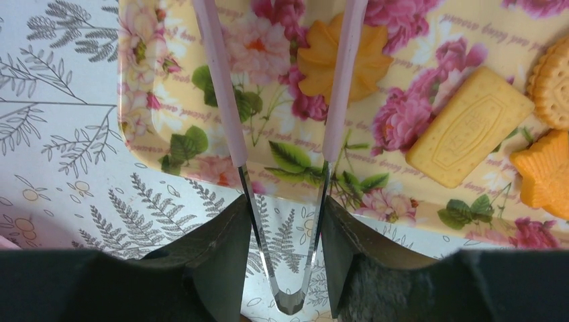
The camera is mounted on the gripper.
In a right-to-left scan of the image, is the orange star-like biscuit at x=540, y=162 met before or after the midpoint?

before

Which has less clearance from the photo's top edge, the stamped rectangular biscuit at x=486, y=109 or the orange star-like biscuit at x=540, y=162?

the stamped rectangular biscuit

